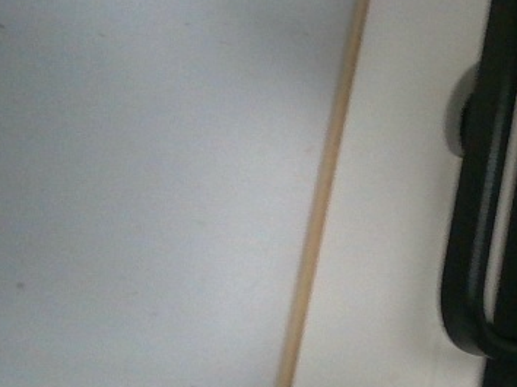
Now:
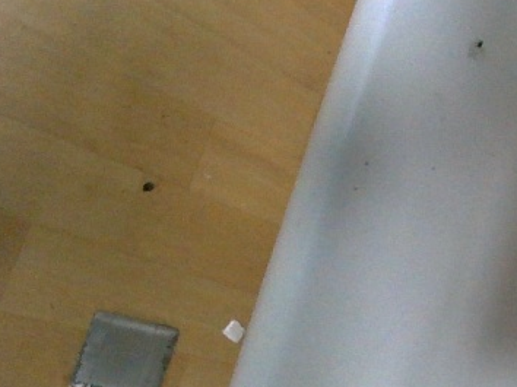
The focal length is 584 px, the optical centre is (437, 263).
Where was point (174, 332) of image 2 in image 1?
hidden
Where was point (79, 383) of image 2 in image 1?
out of view
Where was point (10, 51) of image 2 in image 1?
out of view
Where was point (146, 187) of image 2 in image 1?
out of view
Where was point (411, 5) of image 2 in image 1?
out of view
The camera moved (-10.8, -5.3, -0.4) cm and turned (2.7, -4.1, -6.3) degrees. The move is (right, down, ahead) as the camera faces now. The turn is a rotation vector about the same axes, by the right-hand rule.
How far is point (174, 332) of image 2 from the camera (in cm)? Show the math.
Same point in image 1: hidden, so can't triangulate
Depth by eye ≈ 89.5 cm
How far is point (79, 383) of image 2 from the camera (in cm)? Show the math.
Same point in image 1: out of view, so can't triangulate
Depth by eye ≈ 82.0 cm
